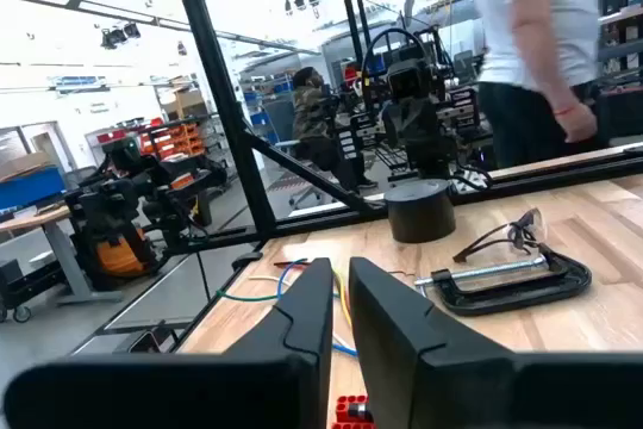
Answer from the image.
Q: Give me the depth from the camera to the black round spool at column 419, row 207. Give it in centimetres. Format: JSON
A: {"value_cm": 58.9}
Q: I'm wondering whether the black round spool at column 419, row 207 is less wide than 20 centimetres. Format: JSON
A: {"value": true}
